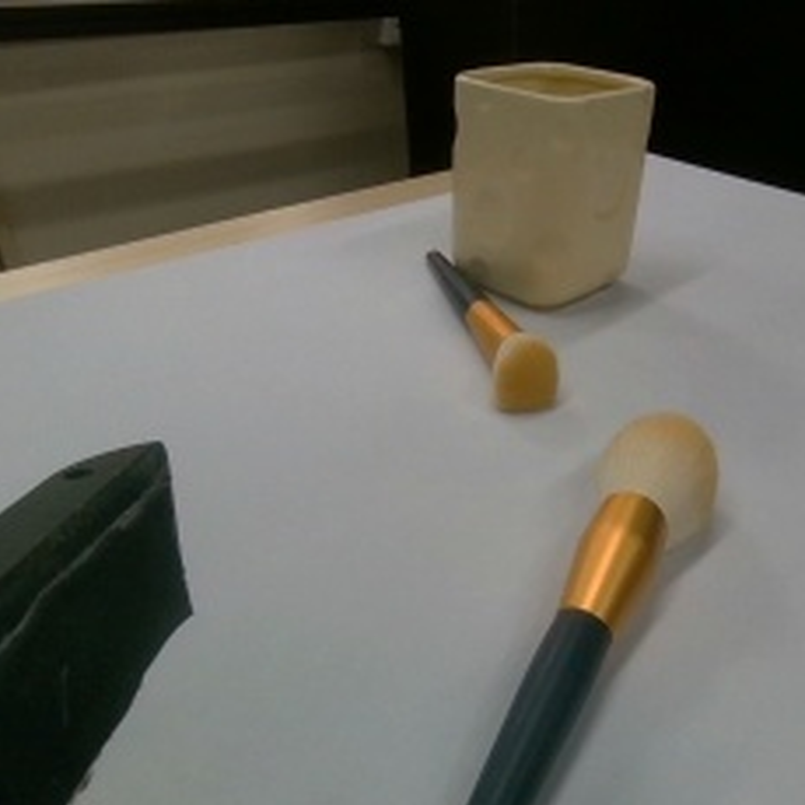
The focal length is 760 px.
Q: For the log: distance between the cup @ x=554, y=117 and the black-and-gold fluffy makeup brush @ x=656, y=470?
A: Close to 7.5 inches.
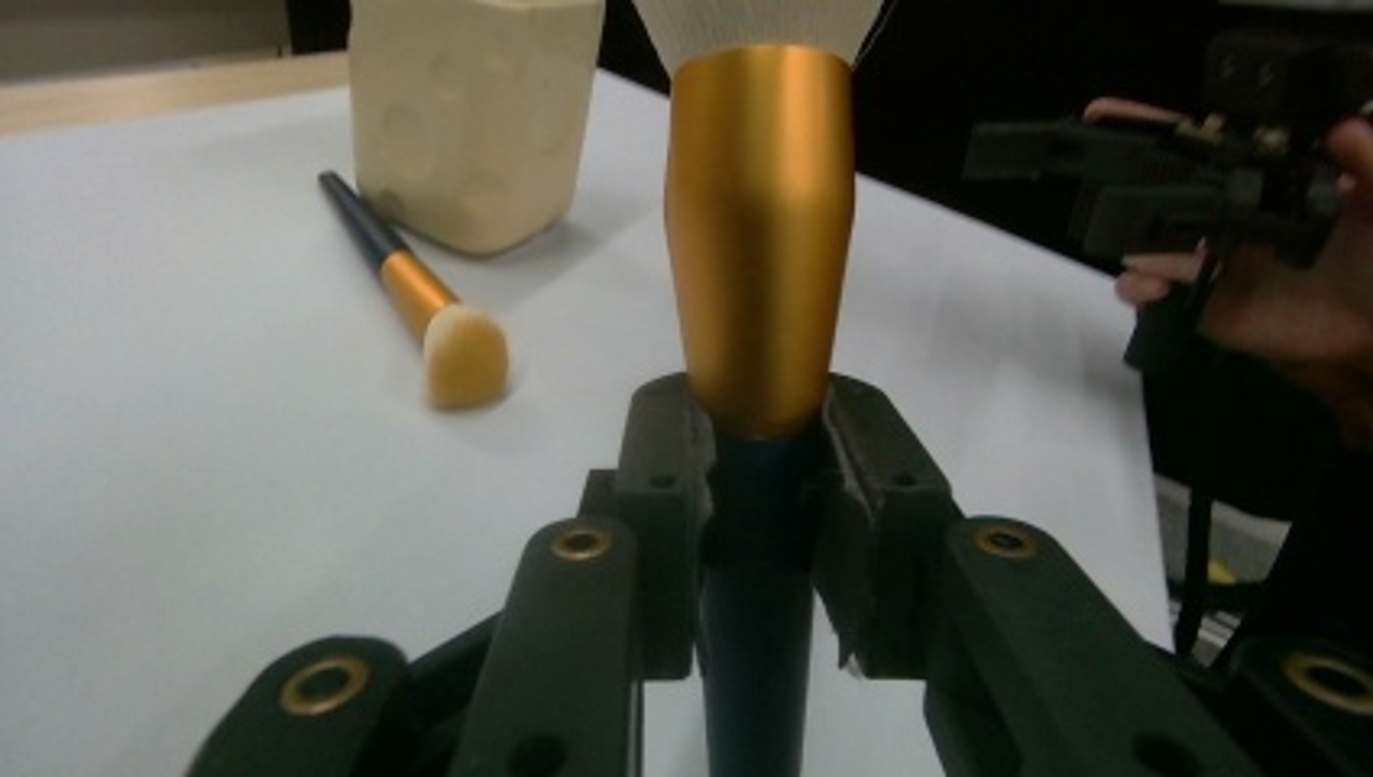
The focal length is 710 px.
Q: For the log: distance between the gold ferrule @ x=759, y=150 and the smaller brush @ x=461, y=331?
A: Close to 7.2 inches.
